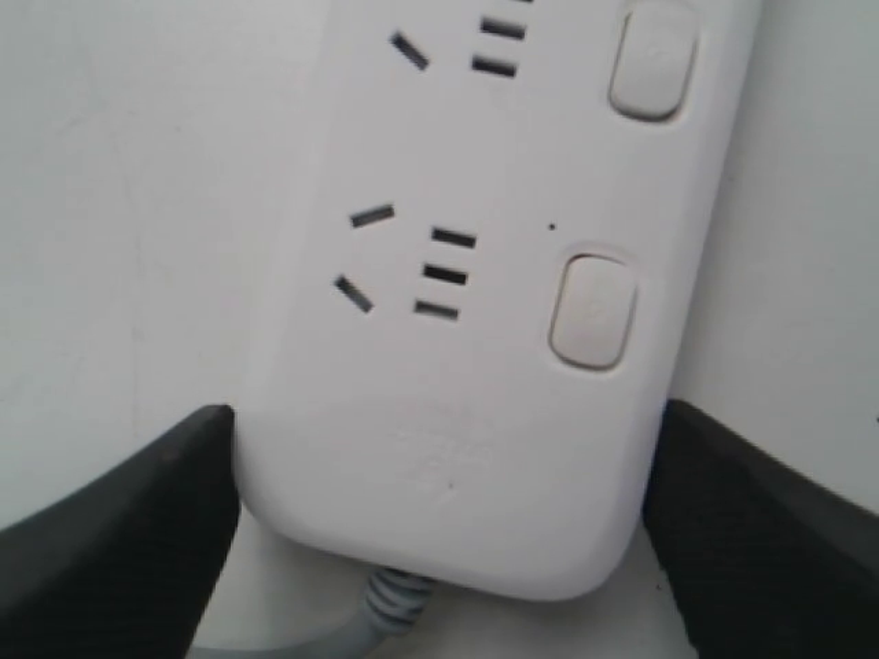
In this image, the depth of the power strip is roughly eleven centimetres.
Centering the claw on the power strip means moving it zero centimetres to the right and three centimetres up.
